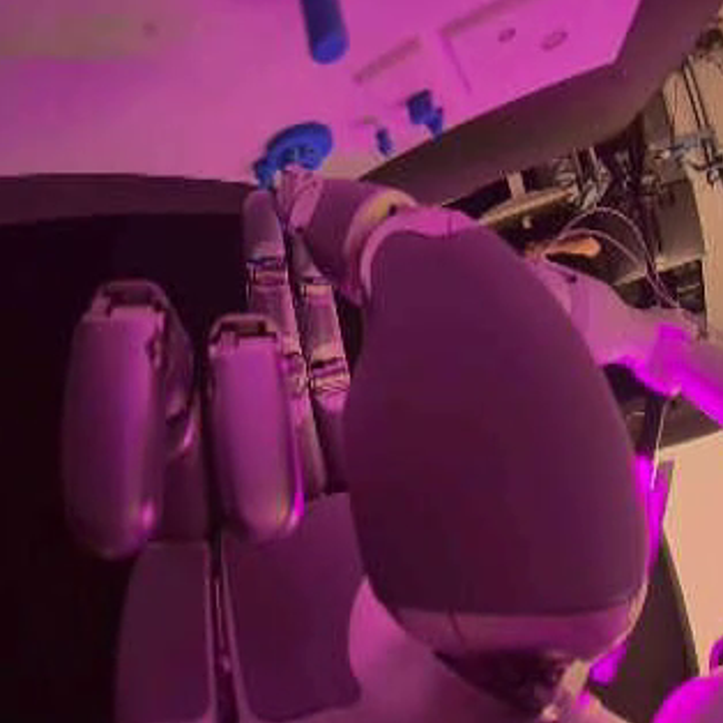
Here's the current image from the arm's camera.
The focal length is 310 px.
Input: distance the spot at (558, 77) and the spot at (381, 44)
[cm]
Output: 21.3 cm
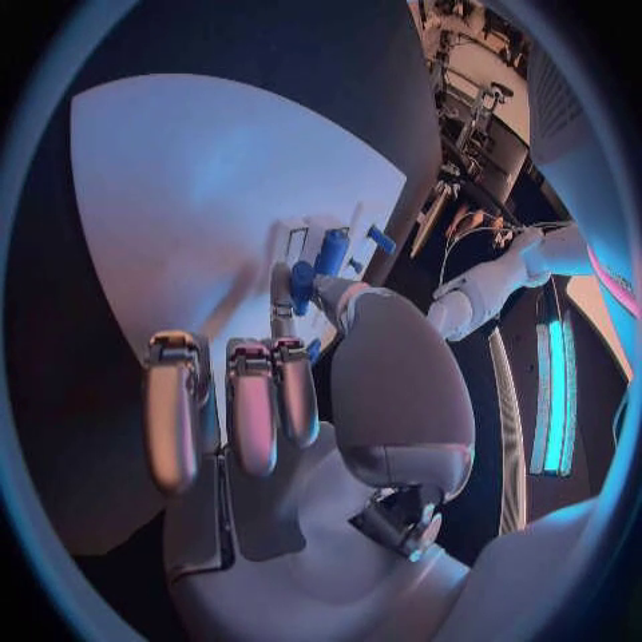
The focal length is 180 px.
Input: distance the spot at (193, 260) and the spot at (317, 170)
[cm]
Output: 10.0 cm
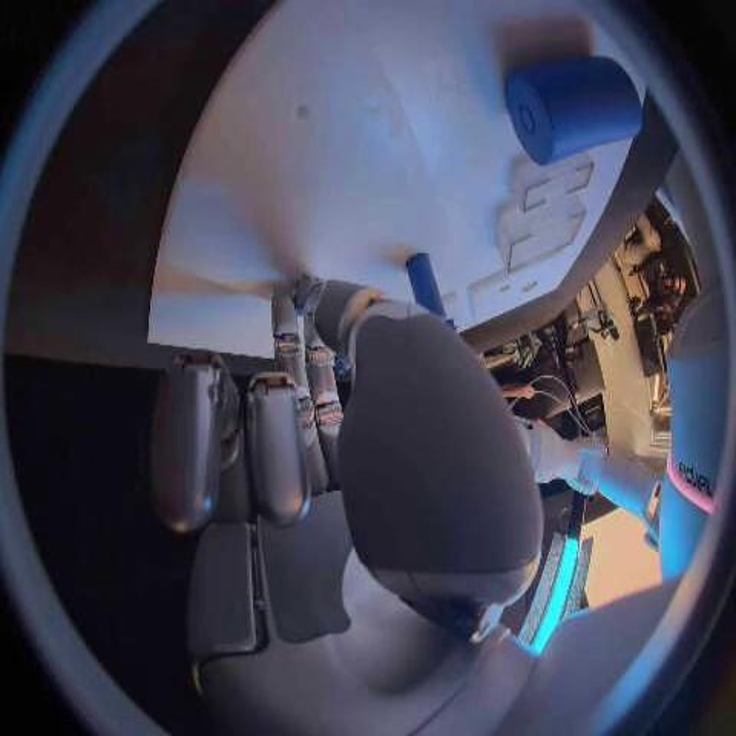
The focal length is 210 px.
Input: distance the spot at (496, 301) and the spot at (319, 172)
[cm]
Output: 25.3 cm
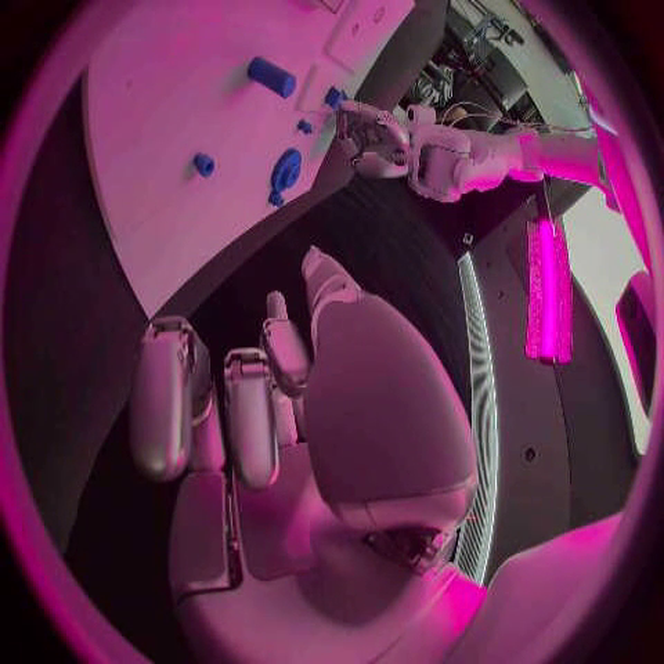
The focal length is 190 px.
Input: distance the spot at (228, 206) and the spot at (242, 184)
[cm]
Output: 2.8 cm
